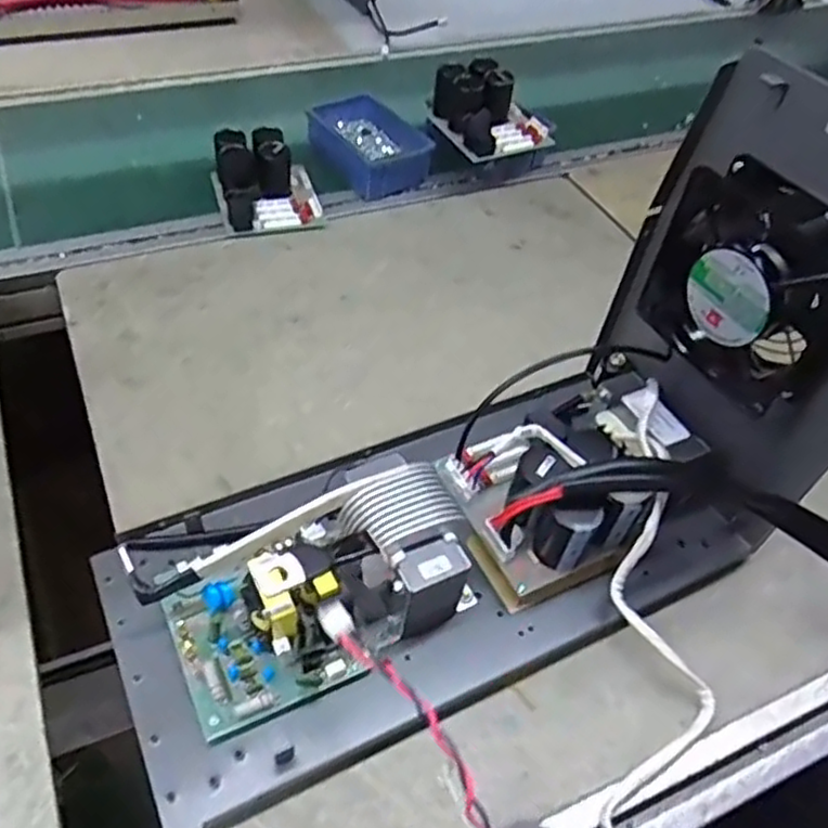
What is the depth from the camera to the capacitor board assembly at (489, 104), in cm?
83.9
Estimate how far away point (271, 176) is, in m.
0.763
